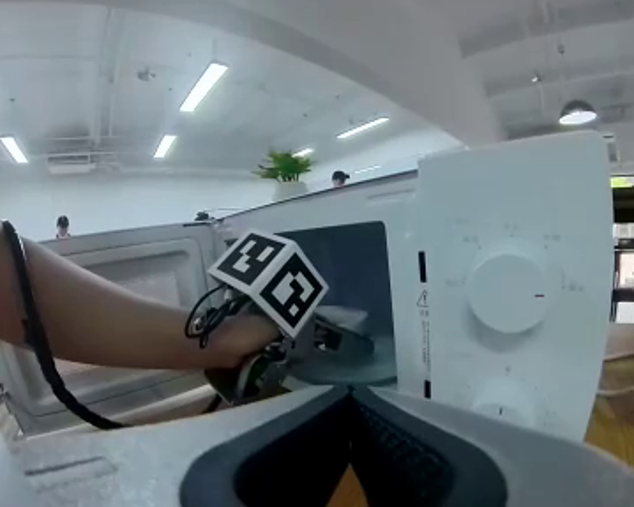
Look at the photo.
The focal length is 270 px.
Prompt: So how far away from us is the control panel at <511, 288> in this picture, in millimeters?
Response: 99 millimetres

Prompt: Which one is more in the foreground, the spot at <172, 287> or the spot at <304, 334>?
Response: the spot at <304, 334>

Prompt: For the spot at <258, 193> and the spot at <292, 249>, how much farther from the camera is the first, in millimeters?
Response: 5802 millimetres

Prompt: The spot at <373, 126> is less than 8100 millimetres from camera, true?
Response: yes

